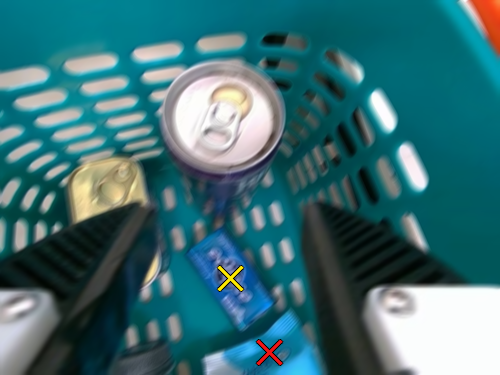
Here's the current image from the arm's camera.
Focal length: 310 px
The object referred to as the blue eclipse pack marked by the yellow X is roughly 7.5 centimeters long.
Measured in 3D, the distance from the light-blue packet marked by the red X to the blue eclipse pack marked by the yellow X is 6.1 centimeters.
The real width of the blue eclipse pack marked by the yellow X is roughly 3.7 centimeters.
